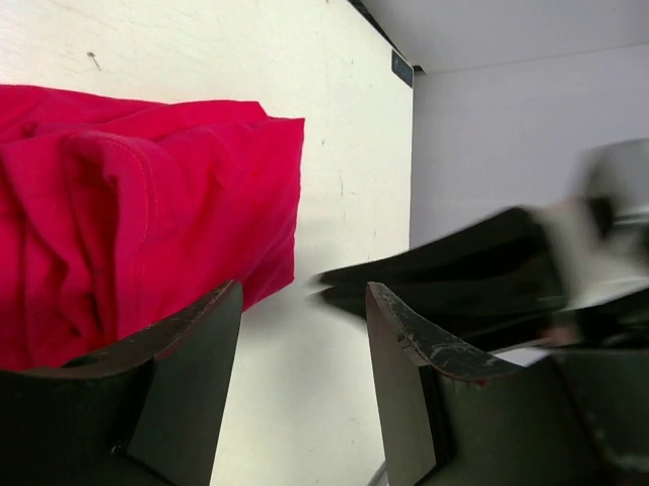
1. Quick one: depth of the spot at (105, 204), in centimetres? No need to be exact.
About 20 cm.
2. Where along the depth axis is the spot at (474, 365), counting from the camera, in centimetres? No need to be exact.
About 7 cm.
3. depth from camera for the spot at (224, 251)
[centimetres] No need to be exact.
About 28 cm.
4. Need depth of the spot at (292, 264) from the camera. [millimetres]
About 377 mm.
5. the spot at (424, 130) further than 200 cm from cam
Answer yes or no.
No.
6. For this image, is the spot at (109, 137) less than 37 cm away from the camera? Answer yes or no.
Yes.
